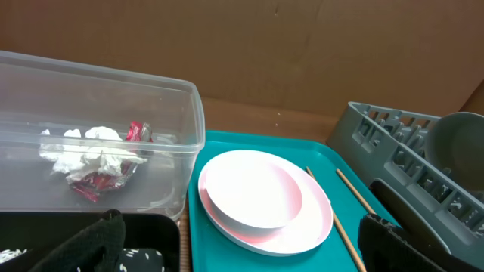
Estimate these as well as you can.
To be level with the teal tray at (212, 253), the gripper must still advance 0.109 meters.
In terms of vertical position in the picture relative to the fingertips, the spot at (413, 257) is further down.
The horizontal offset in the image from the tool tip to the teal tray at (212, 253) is 0.032 meters to the left.
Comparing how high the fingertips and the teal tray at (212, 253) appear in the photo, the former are higher.
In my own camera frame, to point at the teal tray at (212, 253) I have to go down.
